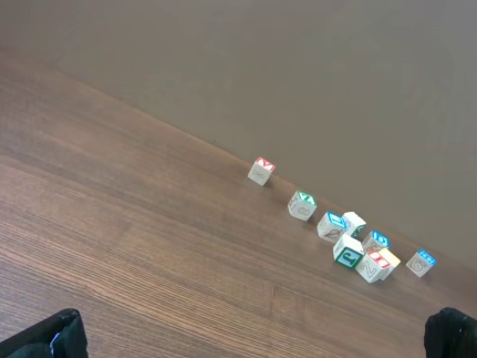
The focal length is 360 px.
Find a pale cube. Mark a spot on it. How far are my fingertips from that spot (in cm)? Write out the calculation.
Where the fingertips would meet: at (259, 328), depth ≈ 9.5 cm
Pale cube: at (331, 225), depth ≈ 52.0 cm
Ahead = object depth - fingertip depth = 52.0 - 9.5 = 42.5 cm
Right of the fingertips ≈ 9.9 cm
Down from the fingertips ≈ 0.2 cm
Straight-line distance = √(ahead² + right² + down²) = √(42.5² + 9.9² + 0.2²) = 43.6 cm
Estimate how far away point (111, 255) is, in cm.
31.8
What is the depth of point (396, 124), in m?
0.585
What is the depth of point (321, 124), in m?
0.591
